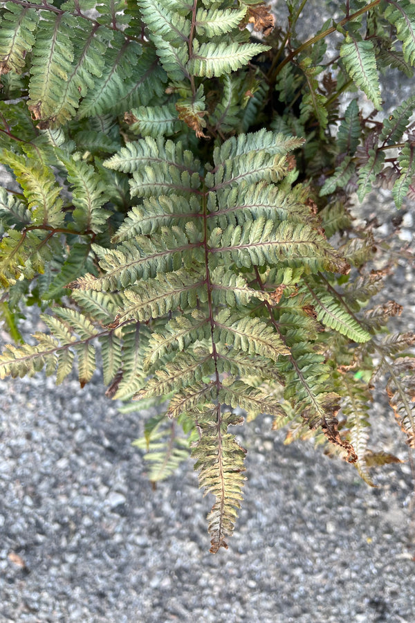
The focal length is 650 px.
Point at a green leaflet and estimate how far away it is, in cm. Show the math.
Pixel: (221, 57)
Opposite edges: (187, 64), (268, 48)
Apparent span = √((268 − 187)² + (64 − 48)²) = 83 px
Real span ≈ 6.0 cm
Distance = focal length × real span ÷ apparent span = 650 × 6.0 ÷ 83 = 47.0 cm
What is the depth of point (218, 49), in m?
0.47
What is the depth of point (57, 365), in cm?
54.8
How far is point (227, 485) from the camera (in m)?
0.46
